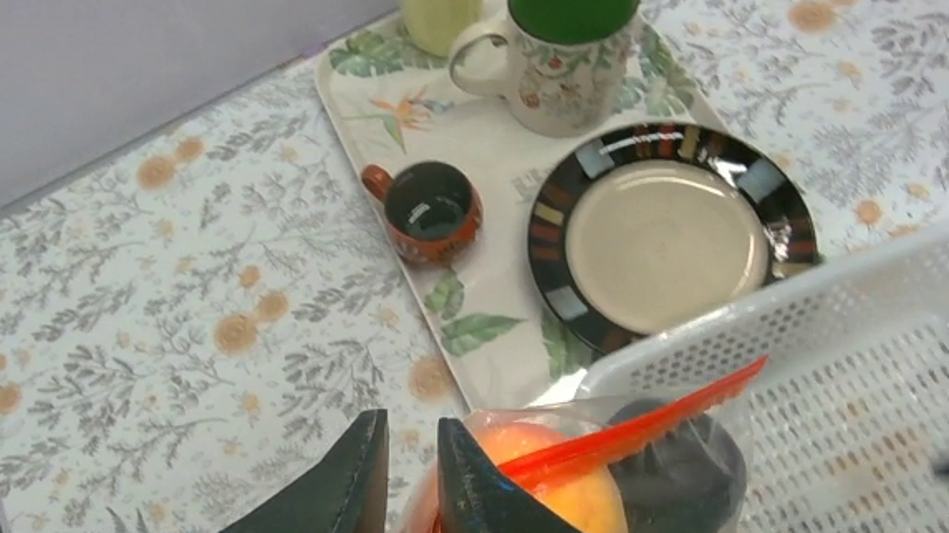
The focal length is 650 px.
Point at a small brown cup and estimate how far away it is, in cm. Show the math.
Position in the image: (433, 206)
Opposite edges: (409, 166), (454, 258)
Apparent size = sqrt((454 - 409)^2 + (258 - 166)^2) = 102 px
Physical size ≈ 8.5 cm
Distance = focal length * physical size / apparent size = 650 * 8.5 / 102 = 54.2 cm
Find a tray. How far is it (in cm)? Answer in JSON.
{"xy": [395, 106], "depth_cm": 62.5}
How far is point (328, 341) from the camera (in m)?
0.563
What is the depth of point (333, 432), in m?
0.537
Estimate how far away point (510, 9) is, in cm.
50.5
